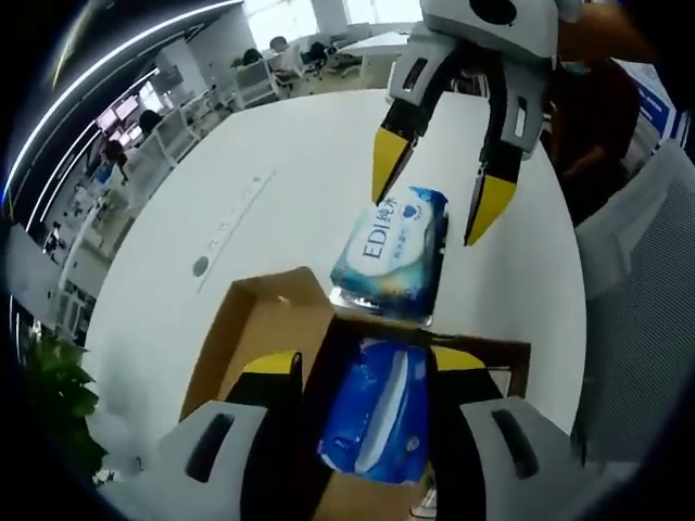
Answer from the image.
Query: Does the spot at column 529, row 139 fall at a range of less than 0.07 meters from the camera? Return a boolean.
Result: false
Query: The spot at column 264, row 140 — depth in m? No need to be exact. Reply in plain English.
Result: It's roughly 0.54 meters from the lens.
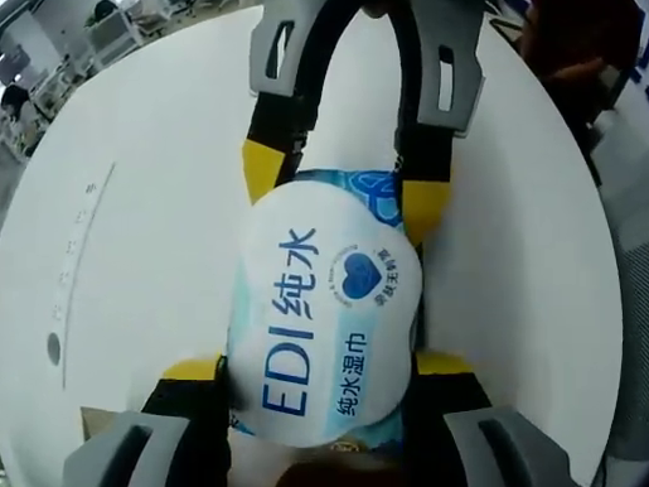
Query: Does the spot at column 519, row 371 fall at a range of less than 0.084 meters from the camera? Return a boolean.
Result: false
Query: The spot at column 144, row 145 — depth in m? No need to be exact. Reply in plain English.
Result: It's roughly 0.25 meters from the lens.
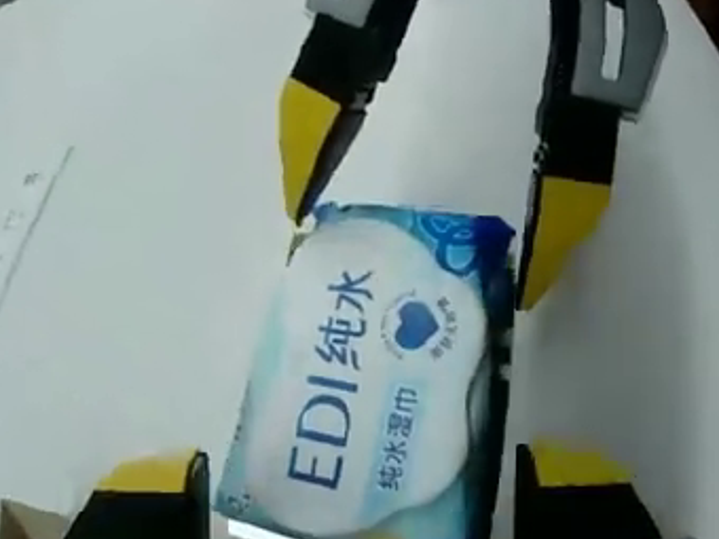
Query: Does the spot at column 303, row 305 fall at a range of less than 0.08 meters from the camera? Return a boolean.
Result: false
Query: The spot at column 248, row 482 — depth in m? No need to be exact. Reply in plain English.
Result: It's roughly 0.14 meters from the lens.
